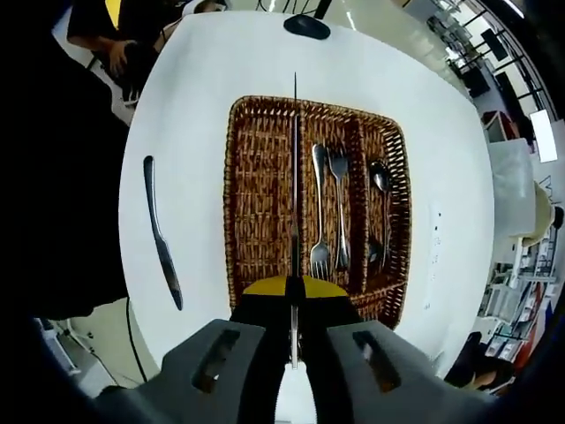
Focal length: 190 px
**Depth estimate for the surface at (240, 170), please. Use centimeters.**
23.5 cm

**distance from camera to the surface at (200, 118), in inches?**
9.1 in

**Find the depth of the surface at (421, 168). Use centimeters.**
31.9 cm

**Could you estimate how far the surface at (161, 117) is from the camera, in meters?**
0.218 m

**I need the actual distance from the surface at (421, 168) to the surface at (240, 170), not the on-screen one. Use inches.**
13.7 in

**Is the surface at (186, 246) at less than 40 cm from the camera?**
yep

